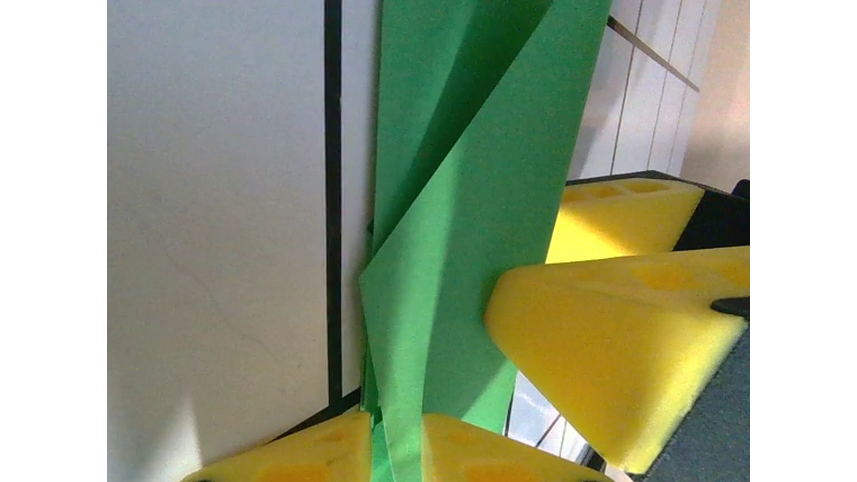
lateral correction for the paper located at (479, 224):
right
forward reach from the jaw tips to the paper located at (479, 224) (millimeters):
20
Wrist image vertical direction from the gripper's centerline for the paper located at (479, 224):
up
